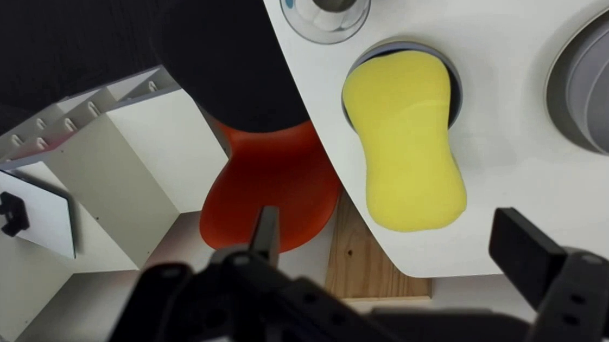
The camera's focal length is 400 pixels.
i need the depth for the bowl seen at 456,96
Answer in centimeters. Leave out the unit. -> 48.6
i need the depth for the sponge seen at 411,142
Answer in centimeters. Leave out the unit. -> 47.2
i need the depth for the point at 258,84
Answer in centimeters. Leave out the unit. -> 100.2
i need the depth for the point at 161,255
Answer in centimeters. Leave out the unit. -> 143.7
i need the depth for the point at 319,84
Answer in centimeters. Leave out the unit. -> 62.2
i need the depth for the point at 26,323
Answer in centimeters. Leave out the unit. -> 126.5
